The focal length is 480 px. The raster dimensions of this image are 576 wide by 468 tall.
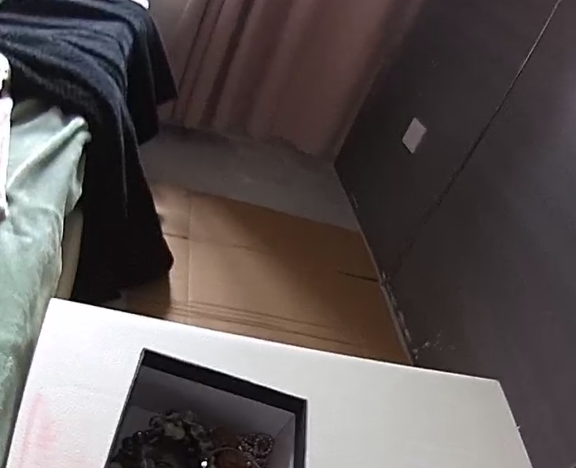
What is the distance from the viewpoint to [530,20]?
983 millimetres

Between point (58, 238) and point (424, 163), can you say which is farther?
point (424, 163)

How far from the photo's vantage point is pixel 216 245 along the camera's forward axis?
1.204m

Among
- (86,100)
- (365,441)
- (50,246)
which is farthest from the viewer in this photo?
(86,100)

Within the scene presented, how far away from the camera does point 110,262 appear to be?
32.43 inches

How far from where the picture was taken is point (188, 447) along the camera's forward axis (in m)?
0.254

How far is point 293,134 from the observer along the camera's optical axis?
5.614ft

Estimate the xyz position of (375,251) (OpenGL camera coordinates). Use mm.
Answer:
(262, -47, -1444)

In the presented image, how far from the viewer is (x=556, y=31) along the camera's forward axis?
2.959ft

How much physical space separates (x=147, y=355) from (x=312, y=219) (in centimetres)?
125.0

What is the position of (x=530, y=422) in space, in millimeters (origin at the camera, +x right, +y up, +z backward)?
(450, -311, -749)

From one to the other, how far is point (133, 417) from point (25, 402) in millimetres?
70

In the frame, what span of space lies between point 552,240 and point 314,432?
716 millimetres

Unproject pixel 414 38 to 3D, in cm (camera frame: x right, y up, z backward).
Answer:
(42.6, 66.2, -149.0)

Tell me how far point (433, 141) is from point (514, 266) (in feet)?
1.620

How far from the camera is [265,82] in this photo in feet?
5.143

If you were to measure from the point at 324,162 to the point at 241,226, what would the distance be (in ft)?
2.120

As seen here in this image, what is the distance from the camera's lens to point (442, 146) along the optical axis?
1.245 metres

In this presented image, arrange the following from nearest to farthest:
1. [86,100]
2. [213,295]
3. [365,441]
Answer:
[365,441] < [86,100] < [213,295]

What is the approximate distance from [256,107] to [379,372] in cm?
134.6

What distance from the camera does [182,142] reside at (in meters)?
1.571

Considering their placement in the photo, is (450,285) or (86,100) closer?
(86,100)
